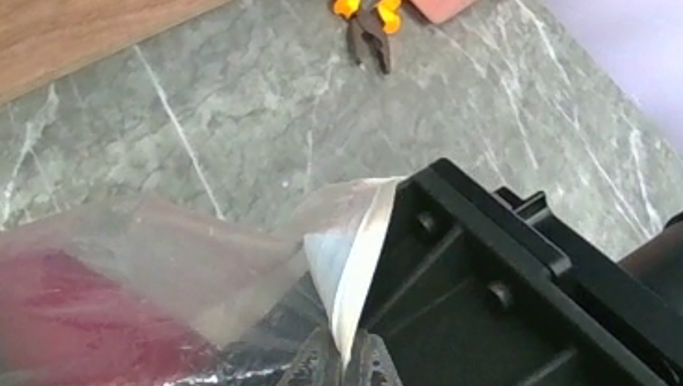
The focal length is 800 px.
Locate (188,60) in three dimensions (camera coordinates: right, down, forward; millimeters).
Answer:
(-86, -74, 467)

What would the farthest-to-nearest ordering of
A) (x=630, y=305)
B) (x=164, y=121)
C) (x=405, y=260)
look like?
(x=164, y=121) → (x=405, y=260) → (x=630, y=305)

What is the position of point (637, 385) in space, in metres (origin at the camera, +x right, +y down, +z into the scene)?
(0.054, 0.035, 0.141)

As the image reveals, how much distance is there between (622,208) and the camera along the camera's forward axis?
666 millimetres

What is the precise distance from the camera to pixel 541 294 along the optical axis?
0.159 metres

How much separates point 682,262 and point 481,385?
6.0cm

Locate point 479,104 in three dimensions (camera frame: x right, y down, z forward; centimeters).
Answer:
(10.3, -6.4, 59.6)

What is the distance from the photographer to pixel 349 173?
48.9 cm

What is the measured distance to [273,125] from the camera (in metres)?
0.476

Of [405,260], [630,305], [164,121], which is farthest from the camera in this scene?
[164,121]

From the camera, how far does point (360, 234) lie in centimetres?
17.9

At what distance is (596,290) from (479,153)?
16.06 inches

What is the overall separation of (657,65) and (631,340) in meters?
0.635

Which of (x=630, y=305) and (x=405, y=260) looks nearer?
(x=630, y=305)

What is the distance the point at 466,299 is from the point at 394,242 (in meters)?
0.023

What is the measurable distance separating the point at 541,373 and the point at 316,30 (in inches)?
16.27

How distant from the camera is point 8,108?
0.391 m

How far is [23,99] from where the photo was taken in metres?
0.399

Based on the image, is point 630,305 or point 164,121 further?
point 164,121

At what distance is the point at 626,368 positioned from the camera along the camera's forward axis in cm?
14.4

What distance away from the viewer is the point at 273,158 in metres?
0.462
